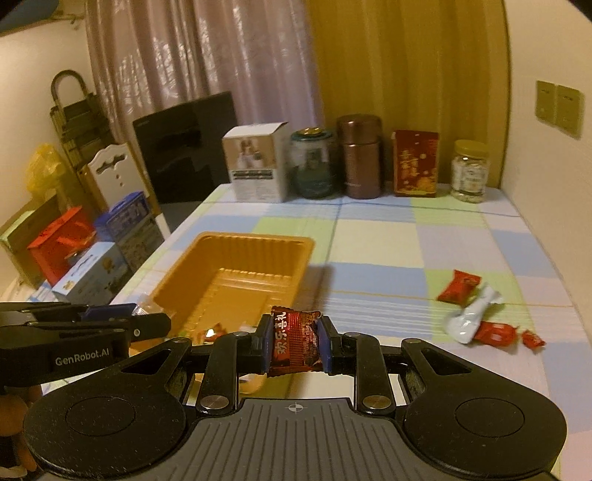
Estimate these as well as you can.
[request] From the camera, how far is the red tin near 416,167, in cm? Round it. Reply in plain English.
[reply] The camera sees the red tin near 416,167 at a depth of 59 cm.
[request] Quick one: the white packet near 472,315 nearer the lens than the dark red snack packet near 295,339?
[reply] no
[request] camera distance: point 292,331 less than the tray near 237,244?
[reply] yes
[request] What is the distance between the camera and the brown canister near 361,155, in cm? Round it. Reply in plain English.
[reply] The range from the camera to the brown canister near 361,155 is 60 cm.
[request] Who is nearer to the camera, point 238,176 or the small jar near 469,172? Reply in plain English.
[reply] Checking point 238,176 against the small jar near 469,172, the one with less depth is the small jar near 469,172.
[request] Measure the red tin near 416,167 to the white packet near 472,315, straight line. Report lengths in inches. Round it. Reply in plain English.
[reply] The vector from the red tin near 416,167 to the white packet near 472,315 has a length of 16 in.
